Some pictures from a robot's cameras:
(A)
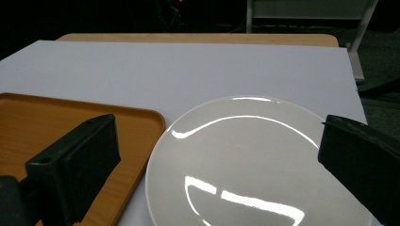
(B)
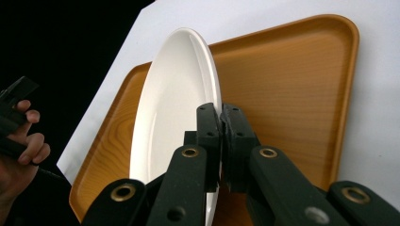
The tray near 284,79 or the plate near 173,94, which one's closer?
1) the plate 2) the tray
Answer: 2)
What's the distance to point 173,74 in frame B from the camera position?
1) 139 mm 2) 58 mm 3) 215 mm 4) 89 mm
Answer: 3)
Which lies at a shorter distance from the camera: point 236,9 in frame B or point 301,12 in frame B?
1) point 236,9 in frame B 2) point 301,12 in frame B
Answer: 2)
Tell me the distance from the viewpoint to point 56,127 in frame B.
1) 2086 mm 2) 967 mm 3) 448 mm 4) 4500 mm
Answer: 2)
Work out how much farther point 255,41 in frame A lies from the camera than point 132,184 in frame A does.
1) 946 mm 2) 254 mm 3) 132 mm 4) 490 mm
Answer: 2)
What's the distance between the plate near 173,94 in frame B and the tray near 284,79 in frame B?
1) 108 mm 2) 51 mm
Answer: 1)
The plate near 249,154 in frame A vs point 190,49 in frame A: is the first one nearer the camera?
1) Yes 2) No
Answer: 1)
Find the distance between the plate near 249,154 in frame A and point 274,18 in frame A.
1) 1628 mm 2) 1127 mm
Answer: 1)
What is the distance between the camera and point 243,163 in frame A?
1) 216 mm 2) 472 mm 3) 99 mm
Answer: 1)
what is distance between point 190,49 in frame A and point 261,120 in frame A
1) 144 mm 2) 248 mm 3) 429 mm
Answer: 2)
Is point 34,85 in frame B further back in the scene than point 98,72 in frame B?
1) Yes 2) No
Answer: 2)
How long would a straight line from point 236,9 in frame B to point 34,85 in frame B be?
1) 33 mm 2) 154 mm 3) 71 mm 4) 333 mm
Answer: 4)
